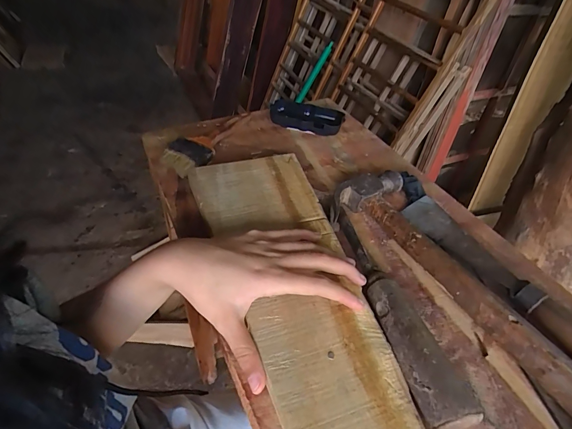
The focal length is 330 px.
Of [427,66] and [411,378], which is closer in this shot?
[411,378]

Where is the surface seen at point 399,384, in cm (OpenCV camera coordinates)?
(8.1, 12.2, 23.9)

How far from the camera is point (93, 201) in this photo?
5.391 feet

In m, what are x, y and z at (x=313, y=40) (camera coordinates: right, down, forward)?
(0.141, -0.895, 1.717)

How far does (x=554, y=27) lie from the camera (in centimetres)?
100.4

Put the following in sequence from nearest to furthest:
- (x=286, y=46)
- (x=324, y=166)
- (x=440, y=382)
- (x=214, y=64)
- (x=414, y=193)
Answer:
1. (x=440, y=382)
2. (x=414, y=193)
3. (x=324, y=166)
4. (x=286, y=46)
5. (x=214, y=64)

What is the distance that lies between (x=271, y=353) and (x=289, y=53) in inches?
75.47

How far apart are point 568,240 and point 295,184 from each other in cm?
95.9

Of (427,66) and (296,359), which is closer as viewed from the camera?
(296,359)

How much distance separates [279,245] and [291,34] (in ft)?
6.271

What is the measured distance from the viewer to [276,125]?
512mm

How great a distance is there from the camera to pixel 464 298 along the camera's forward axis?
299 mm

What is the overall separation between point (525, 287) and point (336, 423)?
219mm

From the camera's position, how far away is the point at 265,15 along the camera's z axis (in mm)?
1854

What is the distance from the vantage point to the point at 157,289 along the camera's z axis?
0.282 m

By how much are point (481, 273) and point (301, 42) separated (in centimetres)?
174.9

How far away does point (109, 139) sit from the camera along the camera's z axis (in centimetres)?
202.0

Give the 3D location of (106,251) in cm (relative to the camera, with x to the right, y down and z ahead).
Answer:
(-76.7, 15.9, 142.5)

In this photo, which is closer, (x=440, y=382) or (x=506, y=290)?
(x=440, y=382)

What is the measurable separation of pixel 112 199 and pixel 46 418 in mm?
1608

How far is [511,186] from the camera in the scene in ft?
3.946

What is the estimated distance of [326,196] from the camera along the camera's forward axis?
1.343ft

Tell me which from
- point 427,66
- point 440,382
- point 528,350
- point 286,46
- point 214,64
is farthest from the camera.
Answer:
point 214,64
